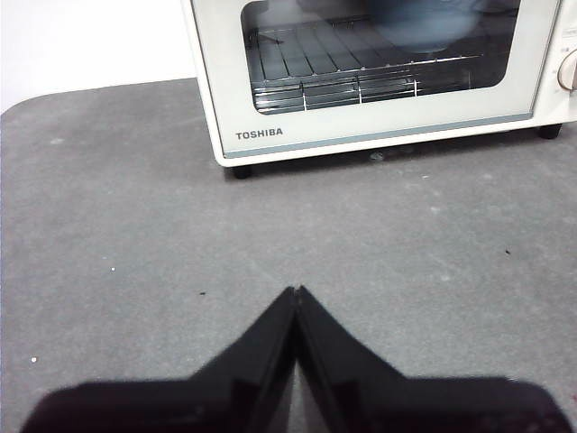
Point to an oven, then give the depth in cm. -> (x=379, y=73), 34.9 cm
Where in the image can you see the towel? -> Not found.
